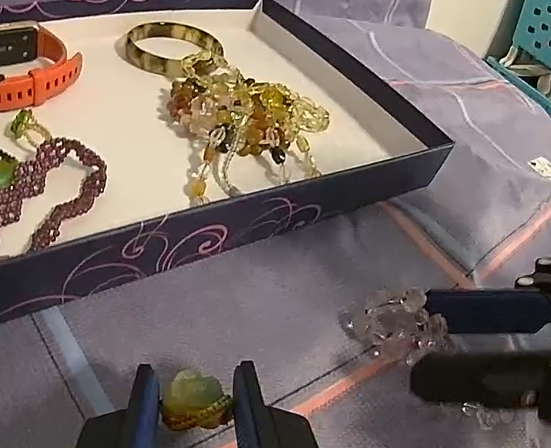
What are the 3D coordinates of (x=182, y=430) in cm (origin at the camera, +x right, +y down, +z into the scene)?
(-2.4, 5.6, 11.6)

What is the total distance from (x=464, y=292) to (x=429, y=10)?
56.0 cm

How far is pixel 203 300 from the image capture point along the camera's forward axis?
161mm

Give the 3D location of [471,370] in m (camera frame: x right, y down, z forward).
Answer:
(0.064, 0.044, 0.134)

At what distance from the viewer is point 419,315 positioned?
0.569ft

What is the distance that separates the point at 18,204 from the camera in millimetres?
158

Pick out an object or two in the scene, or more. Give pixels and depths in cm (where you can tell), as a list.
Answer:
- tortoiseshell bangle (172,45)
- purple bead bracelet (33,187)
- orange watch (13,70)
- dark blue tray (111,257): 13.7 cm

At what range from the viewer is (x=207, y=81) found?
250 millimetres

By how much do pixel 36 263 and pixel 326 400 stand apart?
102mm

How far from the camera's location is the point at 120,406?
0.124 m

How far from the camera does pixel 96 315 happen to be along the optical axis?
142 millimetres

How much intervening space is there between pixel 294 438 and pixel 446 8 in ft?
2.456

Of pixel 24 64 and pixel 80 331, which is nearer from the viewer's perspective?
pixel 80 331

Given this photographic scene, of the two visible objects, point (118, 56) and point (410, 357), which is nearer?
point (410, 357)

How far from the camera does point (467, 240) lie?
23.7cm

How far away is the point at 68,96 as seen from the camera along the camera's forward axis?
216mm

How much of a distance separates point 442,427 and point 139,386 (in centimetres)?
11.4

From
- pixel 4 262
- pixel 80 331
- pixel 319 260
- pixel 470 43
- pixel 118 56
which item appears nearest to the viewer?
pixel 4 262
